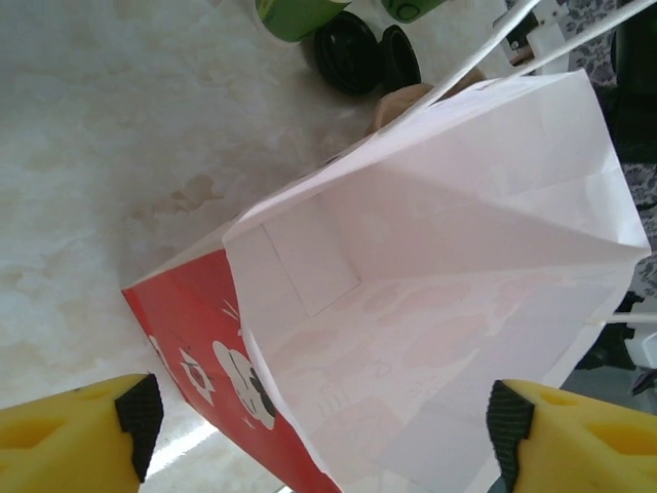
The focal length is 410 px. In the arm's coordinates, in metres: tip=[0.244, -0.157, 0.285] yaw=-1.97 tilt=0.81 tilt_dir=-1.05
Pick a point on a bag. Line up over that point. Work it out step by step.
Bag: at (441, 257)
Going straight down, the gripper lands at: (181, 350)
Gap right in the picture ≈ 0.208 m
Gap up in the picture ≈ 0.066 m
Picture right, in the arm's axes = (cos(yaw), sin(yaw)) = (cos(-1.97), sin(-1.97)) = (-0.389, -0.921)
Picture up, in the arm's axes = (-sin(yaw), cos(yaw)) = (0.921, -0.389)
Move = gap right × picture right + gap up × picture up = 0.208 × (-0.389, -0.921) + 0.066 × (0.921, -0.389) = (-0.020, -0.217) m
Goal = tip + move = (0.244, -0.157) + (-0.020, -0.217) = (0.224, -0.374) m
Distance to move = √((-0.020)² + (-0.217)²) = 0.218 m
Lined up before the move (within 0.02 m)? 0.218 ≥ 0.02, so no
